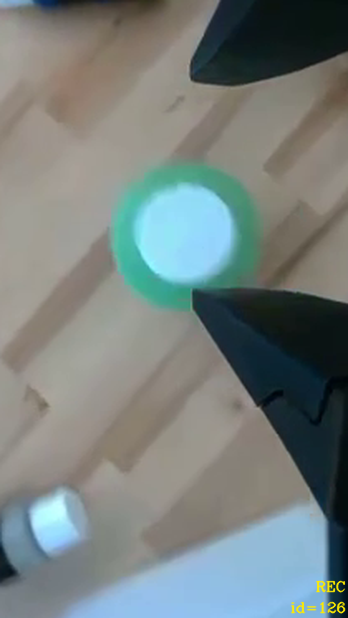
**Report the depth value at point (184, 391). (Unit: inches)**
12.5 in

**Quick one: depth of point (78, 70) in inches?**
11.8 in

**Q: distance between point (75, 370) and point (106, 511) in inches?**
3.2 in

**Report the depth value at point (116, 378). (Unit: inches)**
12.5 in

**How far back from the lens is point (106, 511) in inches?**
12.8 in

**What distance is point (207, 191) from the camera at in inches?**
5.9 in

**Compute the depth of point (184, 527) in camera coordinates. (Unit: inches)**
12.8 in

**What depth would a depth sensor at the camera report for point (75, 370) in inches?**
12.5 in

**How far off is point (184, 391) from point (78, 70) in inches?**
7.8 in

